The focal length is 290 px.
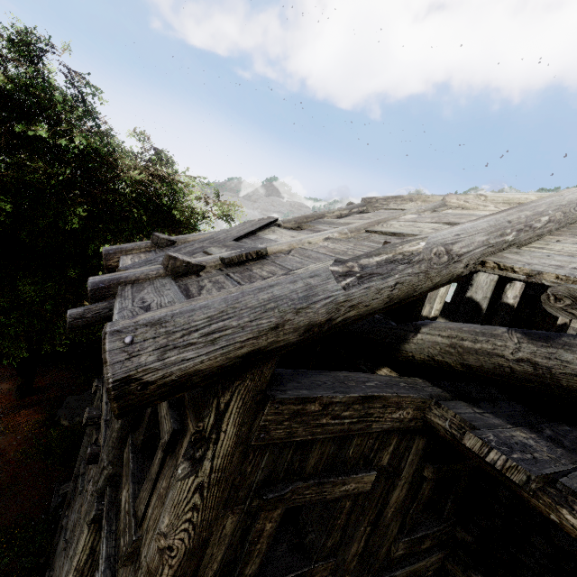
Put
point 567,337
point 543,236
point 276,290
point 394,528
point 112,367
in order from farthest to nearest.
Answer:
point 394,528
point 543,236
point 567,337
point 276,290
point 112,367

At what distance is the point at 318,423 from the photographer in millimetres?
2346

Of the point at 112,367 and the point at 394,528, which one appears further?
the point at 394,528

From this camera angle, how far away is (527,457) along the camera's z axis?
2350mm

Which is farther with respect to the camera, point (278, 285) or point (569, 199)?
point (569, 199)

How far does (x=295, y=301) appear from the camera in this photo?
192 cm

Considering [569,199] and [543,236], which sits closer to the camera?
[543,236]

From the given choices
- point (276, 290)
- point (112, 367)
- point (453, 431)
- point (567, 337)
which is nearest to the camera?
point (112, 367)

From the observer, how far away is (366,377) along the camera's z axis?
299cm

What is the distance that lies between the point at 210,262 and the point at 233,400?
2264mm

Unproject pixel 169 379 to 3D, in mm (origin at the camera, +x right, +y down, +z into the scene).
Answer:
(-650, 497, 1582)

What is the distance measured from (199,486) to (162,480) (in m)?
0.84

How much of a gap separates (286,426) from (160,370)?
110 cm

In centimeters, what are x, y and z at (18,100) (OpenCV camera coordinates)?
(-718, -500, 767)

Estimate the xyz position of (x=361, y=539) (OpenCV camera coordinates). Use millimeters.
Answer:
(855, 2959, 3400)

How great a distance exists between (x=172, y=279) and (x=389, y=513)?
3784mm

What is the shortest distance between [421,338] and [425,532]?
113 inches

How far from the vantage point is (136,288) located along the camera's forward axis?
3.20m

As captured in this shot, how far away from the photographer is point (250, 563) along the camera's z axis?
8.29 feet

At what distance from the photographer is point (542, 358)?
94.0 inches

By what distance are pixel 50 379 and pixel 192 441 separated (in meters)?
17.0

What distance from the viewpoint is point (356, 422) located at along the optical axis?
2602mm

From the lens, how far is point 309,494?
259 centimetres
